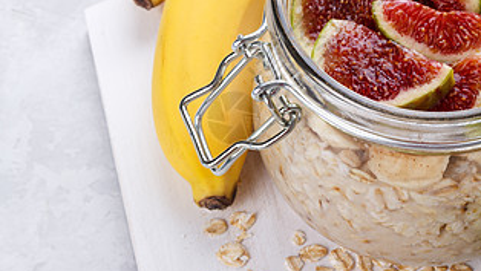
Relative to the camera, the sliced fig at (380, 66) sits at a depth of forty-four centimetres.
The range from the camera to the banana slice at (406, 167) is forty-two centimetres.
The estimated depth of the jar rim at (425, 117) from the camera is forty centimetres.
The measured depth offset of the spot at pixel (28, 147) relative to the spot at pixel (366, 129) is sixteen centimetres.
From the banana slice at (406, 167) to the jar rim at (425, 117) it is three centimetres.
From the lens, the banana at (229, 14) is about forty-nine centimetres away.
